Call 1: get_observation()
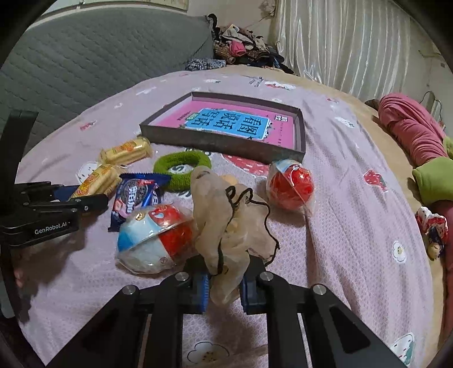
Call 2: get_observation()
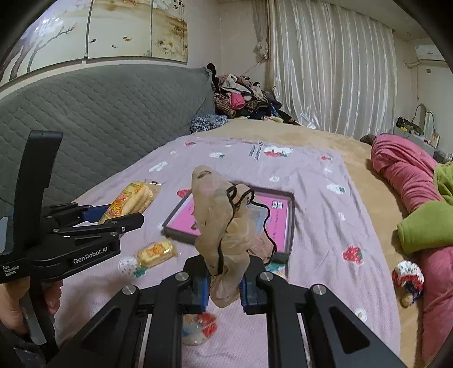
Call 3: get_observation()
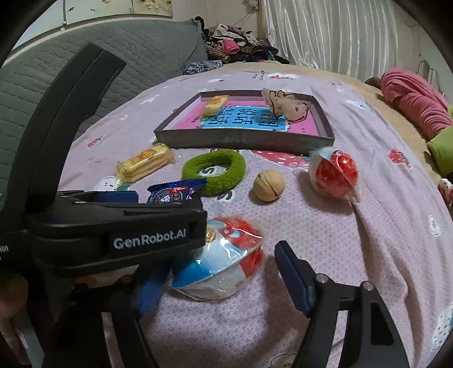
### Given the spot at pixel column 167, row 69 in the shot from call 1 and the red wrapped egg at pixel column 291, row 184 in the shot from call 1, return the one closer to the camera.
The red wrapped egg at pixel column 291, row 184 in the shot from call 1.

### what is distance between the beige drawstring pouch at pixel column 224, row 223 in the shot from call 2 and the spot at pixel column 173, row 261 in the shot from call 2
12.3 inches.

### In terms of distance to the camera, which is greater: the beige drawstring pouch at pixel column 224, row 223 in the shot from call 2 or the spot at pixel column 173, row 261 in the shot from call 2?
The spot at pixel column 173, row 261 in the shot from call 2.

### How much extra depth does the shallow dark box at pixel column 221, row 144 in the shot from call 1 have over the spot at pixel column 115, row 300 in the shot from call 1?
8.4 inches.

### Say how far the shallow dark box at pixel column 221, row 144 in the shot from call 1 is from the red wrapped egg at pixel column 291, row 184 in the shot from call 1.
5.9 inches.

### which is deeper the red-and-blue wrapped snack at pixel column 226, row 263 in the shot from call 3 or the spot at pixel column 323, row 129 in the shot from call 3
The spot at pixel column 323, row 129 in the shot from call 3.

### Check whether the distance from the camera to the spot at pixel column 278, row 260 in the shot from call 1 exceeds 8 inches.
No.

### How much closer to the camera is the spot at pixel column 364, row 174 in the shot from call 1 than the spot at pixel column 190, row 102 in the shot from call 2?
40.5 inches.

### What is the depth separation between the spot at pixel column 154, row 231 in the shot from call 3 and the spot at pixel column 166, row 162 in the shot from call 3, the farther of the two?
7.1 inches.

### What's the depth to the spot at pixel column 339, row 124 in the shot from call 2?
79.6 inches.

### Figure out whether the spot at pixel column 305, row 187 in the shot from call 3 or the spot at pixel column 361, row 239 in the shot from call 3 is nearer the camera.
The spot at pixel column 361, row 239 in the shot from call 3.

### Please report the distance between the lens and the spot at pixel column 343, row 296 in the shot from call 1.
4.3 inches.

